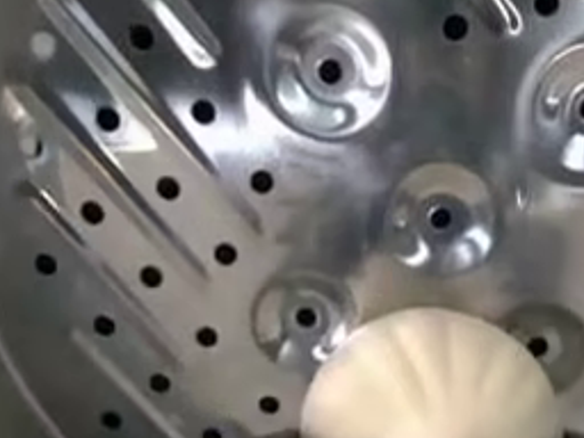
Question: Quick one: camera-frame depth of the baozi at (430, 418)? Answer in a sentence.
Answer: The depth is 8.6 in.

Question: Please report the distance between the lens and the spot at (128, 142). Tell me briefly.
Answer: About 8.8 in from the camera.

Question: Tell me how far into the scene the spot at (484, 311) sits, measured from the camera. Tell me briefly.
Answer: 8.6 in from the camera.

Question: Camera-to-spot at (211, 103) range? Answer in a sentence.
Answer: I'd estimate 8.5 in.

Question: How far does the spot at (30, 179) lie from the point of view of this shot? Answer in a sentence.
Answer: The camera is 9.1 in from the spot at (30, 179).

